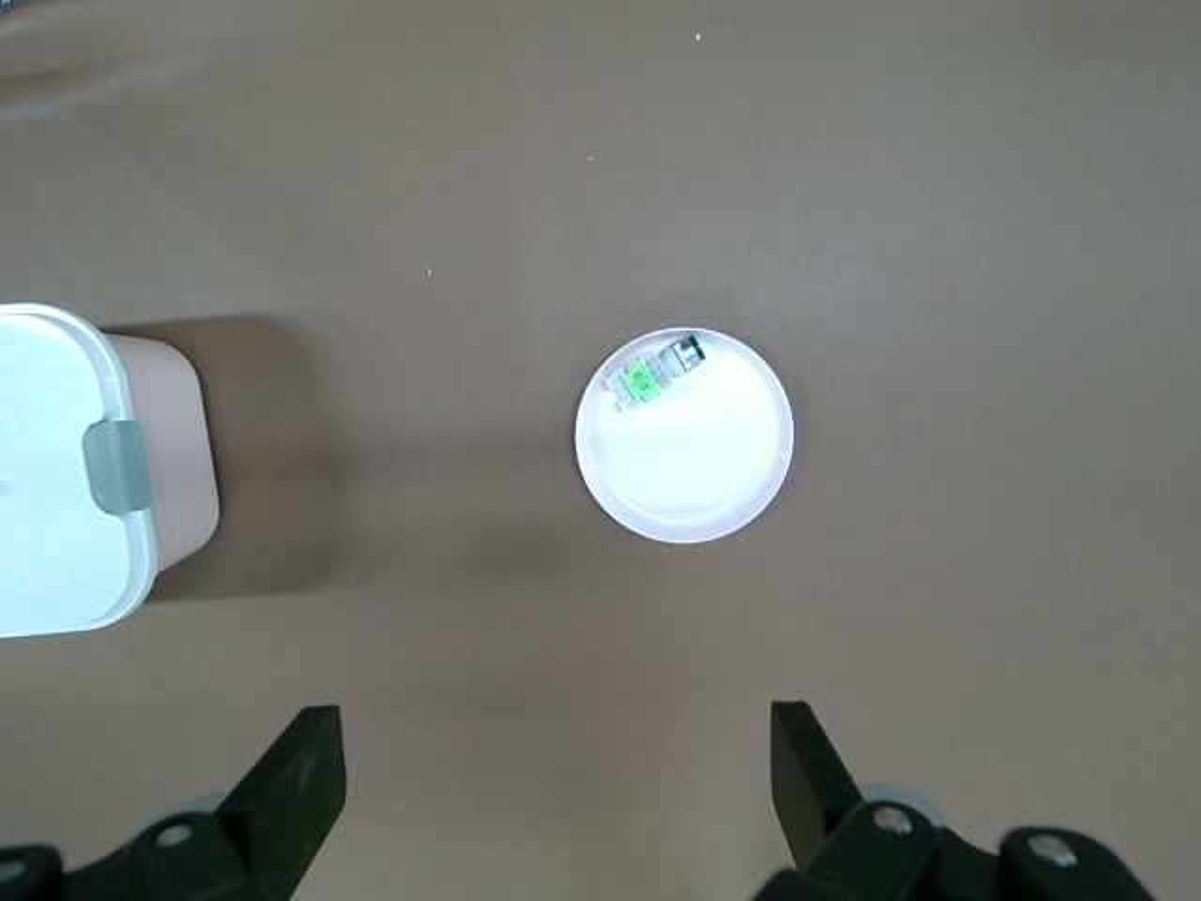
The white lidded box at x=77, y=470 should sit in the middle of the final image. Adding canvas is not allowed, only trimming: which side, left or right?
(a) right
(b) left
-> a
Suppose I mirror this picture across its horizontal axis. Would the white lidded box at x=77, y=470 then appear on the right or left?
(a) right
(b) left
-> b
